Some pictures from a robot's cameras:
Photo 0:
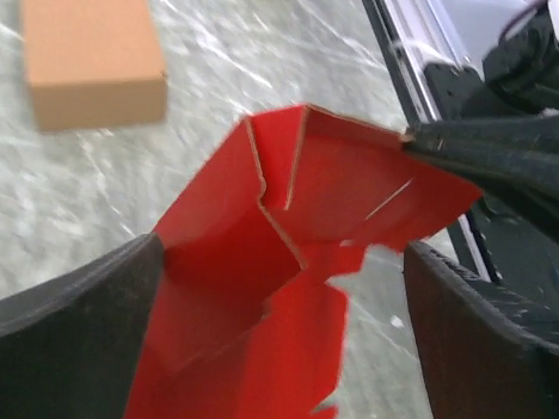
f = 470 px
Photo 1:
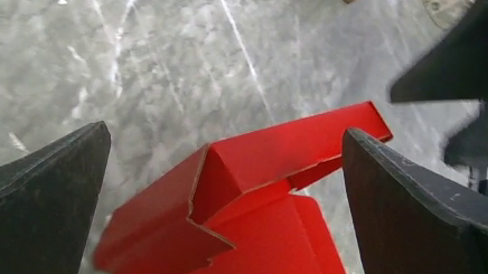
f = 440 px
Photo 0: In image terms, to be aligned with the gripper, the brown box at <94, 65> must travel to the right.
